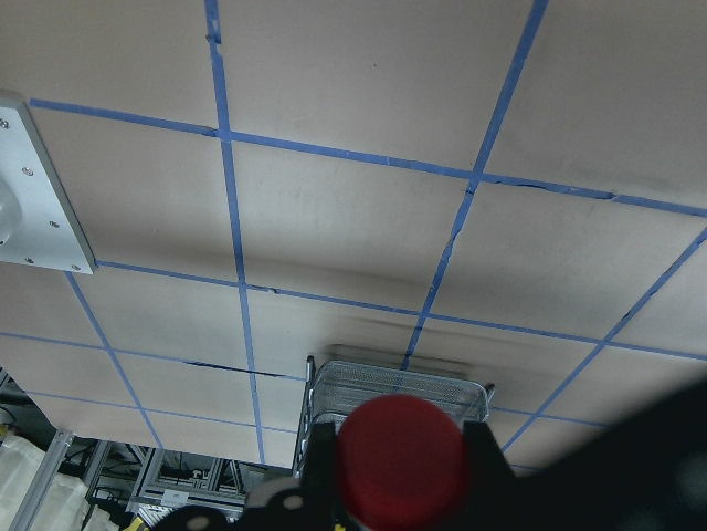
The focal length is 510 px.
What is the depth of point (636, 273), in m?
0.562
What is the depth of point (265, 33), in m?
0.401
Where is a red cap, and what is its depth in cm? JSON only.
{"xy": [401, 450], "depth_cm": 13.4}
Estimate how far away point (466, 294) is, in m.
0.626
